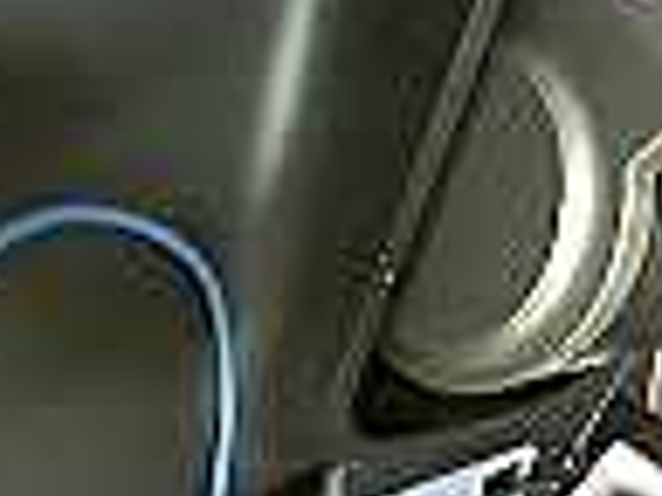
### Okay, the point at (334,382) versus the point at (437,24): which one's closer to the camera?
point at (437,24)

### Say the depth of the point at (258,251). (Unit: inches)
8.0

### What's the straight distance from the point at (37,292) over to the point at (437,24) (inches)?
5.1

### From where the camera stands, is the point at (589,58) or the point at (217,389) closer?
point at (589,58)

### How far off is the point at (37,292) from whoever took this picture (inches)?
6.6

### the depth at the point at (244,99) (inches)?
7.3

